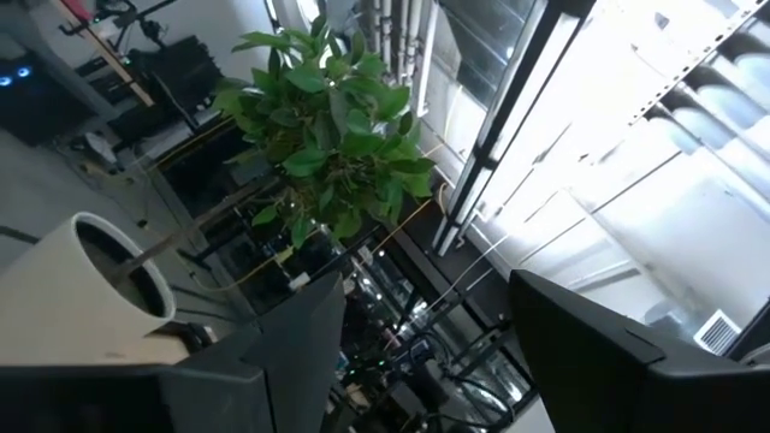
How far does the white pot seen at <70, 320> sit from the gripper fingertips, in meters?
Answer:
approximately 0.361 meters
